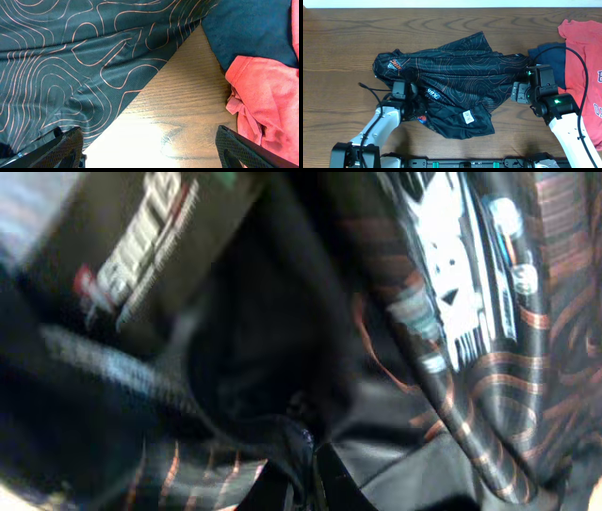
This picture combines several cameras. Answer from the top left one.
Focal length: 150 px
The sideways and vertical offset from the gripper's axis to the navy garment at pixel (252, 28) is 158 mm to the right and 53 mm up.
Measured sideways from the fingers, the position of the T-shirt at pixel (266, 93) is 154 mm to the right.
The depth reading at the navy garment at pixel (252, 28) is 228 mm.
